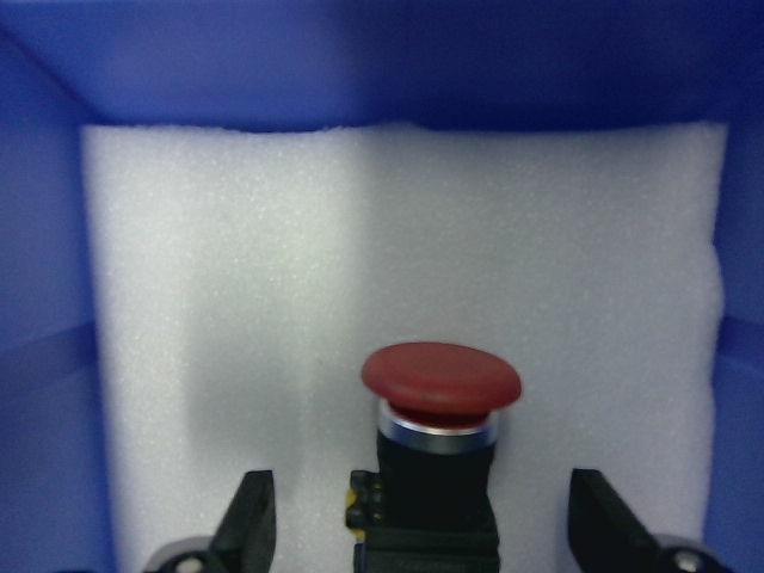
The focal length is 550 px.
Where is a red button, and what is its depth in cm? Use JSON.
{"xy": [439, 380], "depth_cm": 12.5}
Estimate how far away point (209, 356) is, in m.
0.154
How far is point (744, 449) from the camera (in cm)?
14.3
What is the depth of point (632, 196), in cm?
14.8
